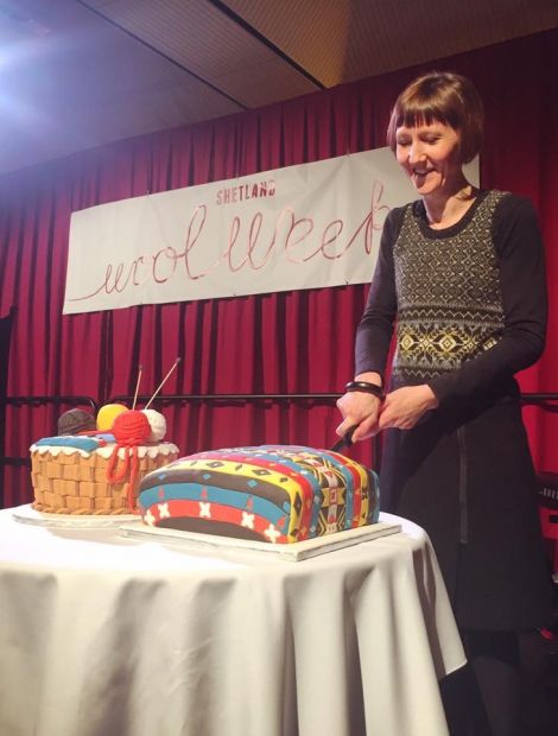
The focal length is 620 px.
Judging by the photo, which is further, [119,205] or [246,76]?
[119,205]

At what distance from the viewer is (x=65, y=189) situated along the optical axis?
159 inches

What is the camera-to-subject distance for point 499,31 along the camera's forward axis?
262cm

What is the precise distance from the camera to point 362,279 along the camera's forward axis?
2.86 meters

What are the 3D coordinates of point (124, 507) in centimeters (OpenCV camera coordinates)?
(-21, 19, 85)

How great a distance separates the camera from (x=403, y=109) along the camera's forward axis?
1079 millimetres

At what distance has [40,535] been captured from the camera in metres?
0.76

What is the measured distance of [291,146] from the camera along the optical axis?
3207 mm

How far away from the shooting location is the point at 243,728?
1.93ft

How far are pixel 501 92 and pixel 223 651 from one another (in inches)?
108

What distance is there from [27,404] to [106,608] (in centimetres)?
373

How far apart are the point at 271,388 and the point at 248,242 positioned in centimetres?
76

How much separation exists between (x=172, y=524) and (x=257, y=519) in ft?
0.38

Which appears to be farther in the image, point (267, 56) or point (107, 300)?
point (107, 300)

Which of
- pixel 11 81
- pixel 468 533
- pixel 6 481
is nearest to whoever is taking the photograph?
pixel 468 533

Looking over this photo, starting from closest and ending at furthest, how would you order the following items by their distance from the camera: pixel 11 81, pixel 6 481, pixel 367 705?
pixel 367 705 < pixel 11 81 < pixel 6 481

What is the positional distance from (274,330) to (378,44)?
137 centimetres

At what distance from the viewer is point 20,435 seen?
13.2 ft

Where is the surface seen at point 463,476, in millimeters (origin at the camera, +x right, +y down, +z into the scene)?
(304, 179, 1023)

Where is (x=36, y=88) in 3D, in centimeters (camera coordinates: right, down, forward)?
(-125, -143, 319)

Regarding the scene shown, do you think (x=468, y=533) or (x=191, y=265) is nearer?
(x=468, y=533)

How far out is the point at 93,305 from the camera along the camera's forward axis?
146 inches

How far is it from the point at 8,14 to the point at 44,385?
7.00ft
